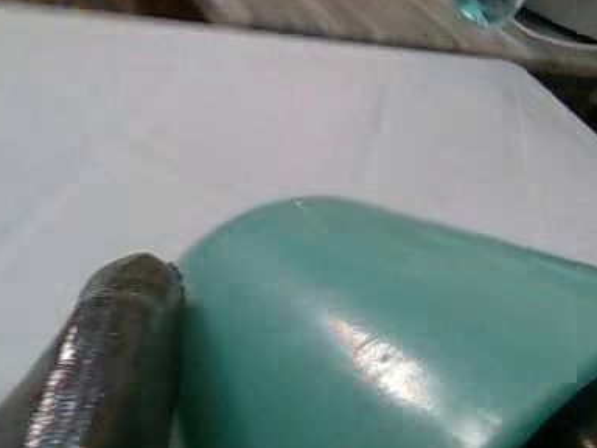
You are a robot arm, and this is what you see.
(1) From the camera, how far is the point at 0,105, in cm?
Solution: 24.7 centimeters
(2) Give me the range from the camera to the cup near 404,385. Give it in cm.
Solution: 6.5 centimeters
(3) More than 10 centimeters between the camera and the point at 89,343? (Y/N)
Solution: N
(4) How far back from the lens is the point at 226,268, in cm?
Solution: 9.3 centimeters
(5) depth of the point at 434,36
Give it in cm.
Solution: 52.1 centimeters
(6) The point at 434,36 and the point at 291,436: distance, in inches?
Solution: 19.6 inches
